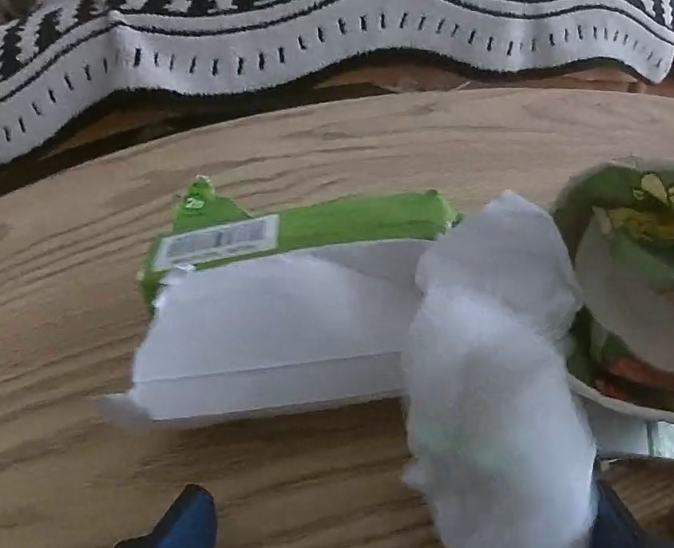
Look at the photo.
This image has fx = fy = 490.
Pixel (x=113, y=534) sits 4.5 inches from the camera.
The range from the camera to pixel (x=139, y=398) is 4.7 inches.
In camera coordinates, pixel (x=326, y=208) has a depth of 5.9 inches.
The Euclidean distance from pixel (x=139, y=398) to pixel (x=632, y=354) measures 5.2 inches.
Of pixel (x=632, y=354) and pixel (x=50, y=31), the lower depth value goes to pixel (x=632, y=354).
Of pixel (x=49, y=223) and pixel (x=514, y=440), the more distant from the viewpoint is pixel (x=49, y=223).
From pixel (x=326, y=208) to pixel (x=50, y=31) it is 27.5 inches.
